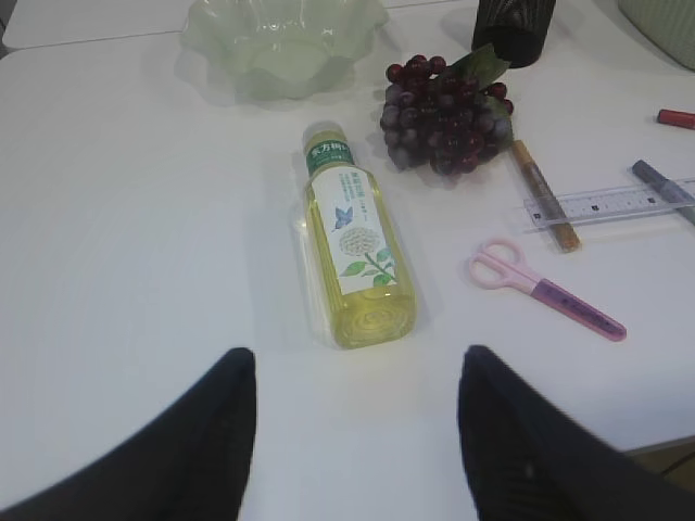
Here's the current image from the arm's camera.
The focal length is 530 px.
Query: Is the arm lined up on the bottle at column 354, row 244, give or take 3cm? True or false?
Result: false
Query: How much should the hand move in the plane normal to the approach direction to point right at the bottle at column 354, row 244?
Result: right by 0.1cm, down by 6.0cm
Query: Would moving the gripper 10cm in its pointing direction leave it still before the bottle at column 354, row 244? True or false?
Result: true
